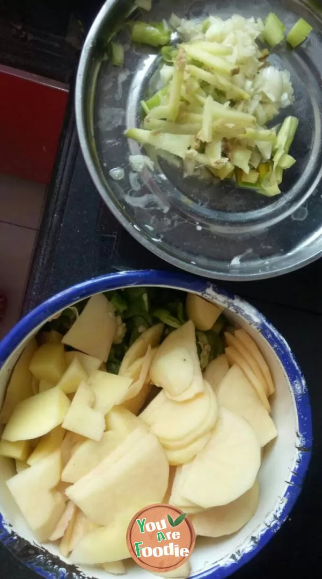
> how wide is the peeled potato seen at (222, 464), more than 1 inch? Reply YES or NO.
YES
